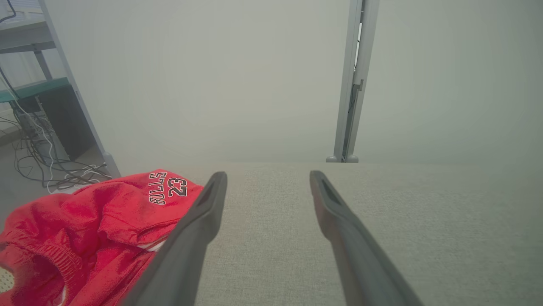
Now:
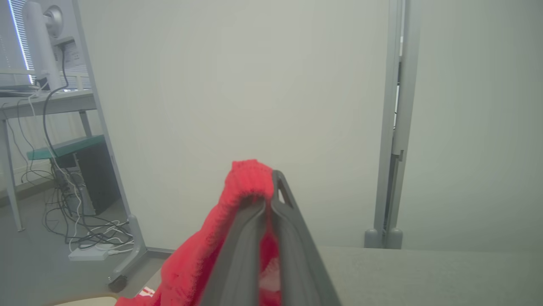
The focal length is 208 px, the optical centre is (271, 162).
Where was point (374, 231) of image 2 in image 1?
[334, 158]
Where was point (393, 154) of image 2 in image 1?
[354, 85]
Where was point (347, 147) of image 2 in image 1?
[312, 76]
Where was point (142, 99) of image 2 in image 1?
[101, 26]
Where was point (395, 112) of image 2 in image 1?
[358, 40]
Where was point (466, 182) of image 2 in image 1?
[416, 111]
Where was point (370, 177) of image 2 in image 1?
[332, 107]
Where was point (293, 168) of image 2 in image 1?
[261, 98]
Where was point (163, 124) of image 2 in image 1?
[127, 54]
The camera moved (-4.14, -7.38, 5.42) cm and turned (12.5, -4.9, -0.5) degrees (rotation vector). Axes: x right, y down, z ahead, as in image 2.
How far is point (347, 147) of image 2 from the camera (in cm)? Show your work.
Same point in image 1: (312, 76)
Lens distortion: small
With the camera's turn undone = (312, 76) rotated by (-12.5, 4.9, 0.5) degrees = (328, 125)
Disparity in y = 125 − 147 = -22 px
Pixels from centre = 125 − 162 = -37 px
Depth = (focal length × move down − pixels from centre × move ahead) / disparity = (208 × (-7.38) − (-37) × 5.42) / (-22) = (-1535.04 − (-200.54)) / (-22) = -1334.5 / (-22) = 60.7 cm
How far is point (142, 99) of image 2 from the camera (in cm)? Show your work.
Same point in image 1: (101, 26)
Lens distortion: too large to triangulate
Depth ≈ 70.9 cm
